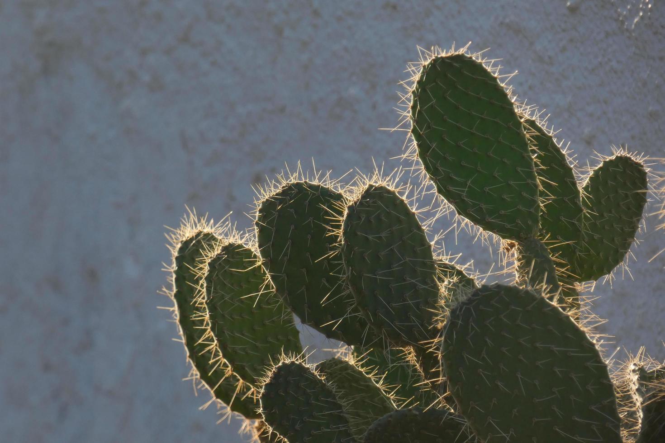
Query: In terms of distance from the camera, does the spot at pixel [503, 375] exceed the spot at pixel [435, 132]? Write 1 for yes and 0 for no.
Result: 0
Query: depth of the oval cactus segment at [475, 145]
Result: About 44.4 inches
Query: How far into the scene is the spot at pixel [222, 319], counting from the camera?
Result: About 43.0 inches
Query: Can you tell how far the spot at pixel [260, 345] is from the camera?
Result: About 44.8 inches
